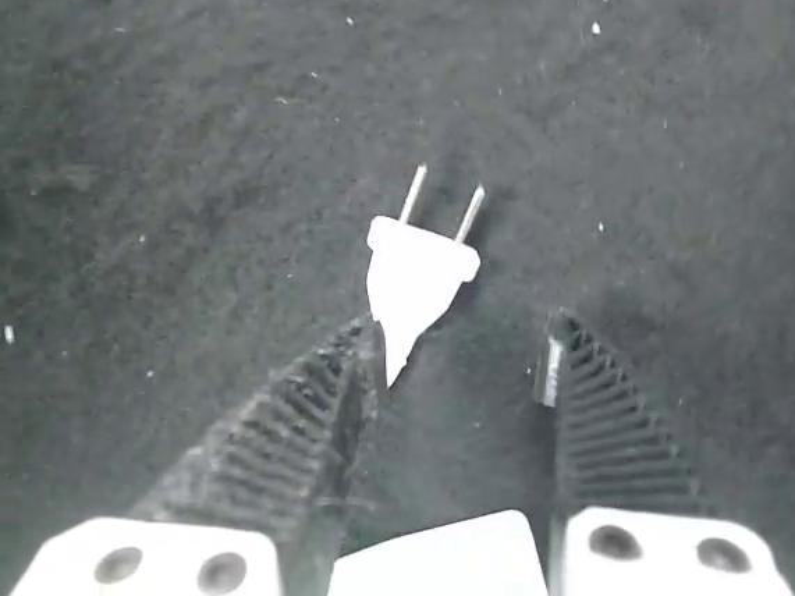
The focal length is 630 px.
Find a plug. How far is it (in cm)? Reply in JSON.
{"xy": [415, 277], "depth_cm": 14.2}
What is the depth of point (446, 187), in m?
0.144
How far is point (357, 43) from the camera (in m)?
0.140
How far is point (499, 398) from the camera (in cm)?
14.9
